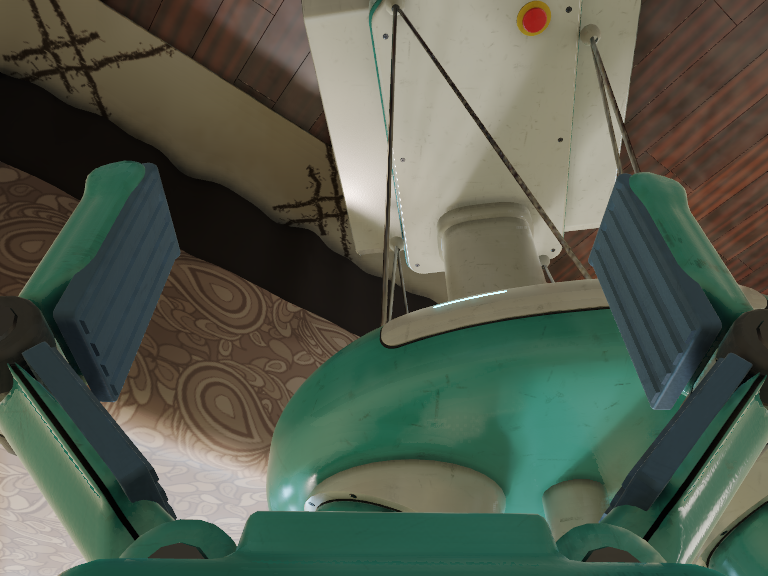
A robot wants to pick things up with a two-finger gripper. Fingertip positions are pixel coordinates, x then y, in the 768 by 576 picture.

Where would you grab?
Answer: [[515, 30], [552, 6]]

